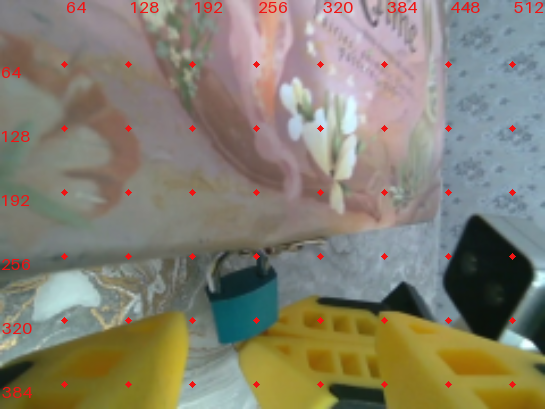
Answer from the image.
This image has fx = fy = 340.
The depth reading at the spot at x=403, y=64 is 12.0 centimeters.
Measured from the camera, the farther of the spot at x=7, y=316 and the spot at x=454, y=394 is the spot at x=7, y=316.
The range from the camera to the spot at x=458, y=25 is 60.5 centimeters.
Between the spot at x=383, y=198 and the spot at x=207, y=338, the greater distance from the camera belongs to the spot at x=207, y=338.
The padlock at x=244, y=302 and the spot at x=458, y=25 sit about 70.1 centimeters from each other.
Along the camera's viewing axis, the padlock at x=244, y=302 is 11.1 centimeters out.
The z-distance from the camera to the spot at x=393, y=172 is 12.1 centimeters.
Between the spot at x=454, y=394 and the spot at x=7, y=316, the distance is 12.3 centimeters.
